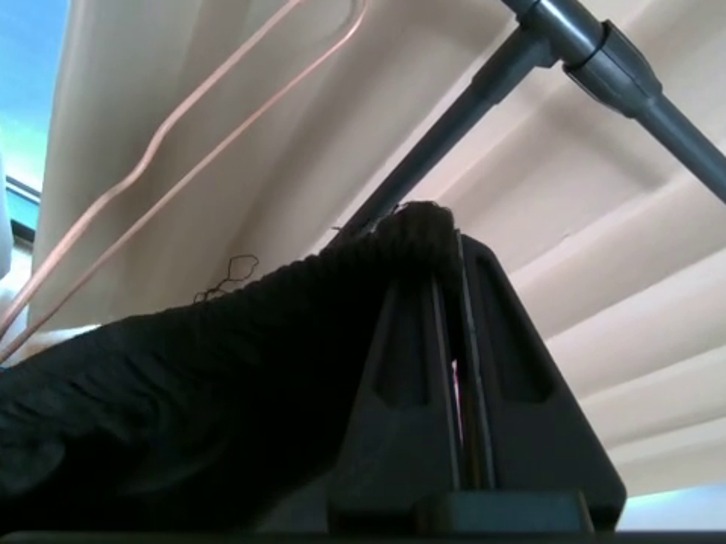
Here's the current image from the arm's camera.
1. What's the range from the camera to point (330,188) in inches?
It's roughly 26 inches from the lens.
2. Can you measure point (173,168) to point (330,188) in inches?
It's about 9 inches.
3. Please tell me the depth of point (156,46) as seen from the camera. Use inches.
It's roughly 23 inches from the lens.
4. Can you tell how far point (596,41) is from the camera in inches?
Its depth is about 10 inches.
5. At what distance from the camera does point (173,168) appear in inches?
Point (173,168) sits about 28 inches away.
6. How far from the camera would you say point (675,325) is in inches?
The depth is 27 inches.
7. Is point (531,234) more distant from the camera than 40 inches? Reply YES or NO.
NO
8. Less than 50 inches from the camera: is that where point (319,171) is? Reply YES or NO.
YES
